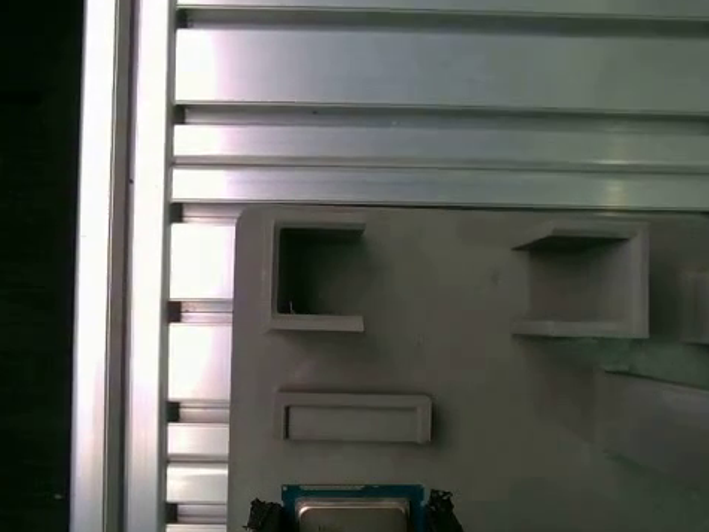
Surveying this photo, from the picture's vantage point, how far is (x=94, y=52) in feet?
0.774

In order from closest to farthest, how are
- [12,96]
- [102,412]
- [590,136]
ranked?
[102,412], [590,136], [12,96]

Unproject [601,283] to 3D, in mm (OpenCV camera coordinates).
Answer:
(90, 7, 221)

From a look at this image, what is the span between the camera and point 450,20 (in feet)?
0.826

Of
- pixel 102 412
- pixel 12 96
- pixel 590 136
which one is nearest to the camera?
pixel 102 412

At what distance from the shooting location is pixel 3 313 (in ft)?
3.415

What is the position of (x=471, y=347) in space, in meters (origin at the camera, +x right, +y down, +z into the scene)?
(0.046, 0.032, 0.233)

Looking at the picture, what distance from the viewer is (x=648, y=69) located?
253 millimetres

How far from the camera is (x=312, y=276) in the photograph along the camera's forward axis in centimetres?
23.0

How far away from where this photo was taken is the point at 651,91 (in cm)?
25.2

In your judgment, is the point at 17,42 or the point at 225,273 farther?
the point at 17,42

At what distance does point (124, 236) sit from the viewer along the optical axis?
23.4 cm

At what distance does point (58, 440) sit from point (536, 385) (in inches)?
40.92

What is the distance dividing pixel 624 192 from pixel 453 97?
0.080 m

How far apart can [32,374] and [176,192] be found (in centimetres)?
98.2

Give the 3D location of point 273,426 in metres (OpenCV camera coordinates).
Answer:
(-0.030, 0.060, 0.216)

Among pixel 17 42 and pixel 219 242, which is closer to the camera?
pixel 219 242

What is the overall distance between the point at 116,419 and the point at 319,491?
11.8cm

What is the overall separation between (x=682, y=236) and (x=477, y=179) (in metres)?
0.085

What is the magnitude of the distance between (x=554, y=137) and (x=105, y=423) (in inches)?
8.53

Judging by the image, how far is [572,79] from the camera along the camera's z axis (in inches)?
9.84

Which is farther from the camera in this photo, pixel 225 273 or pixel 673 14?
pixel 673 14

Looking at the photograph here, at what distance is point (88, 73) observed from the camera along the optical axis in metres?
0.235
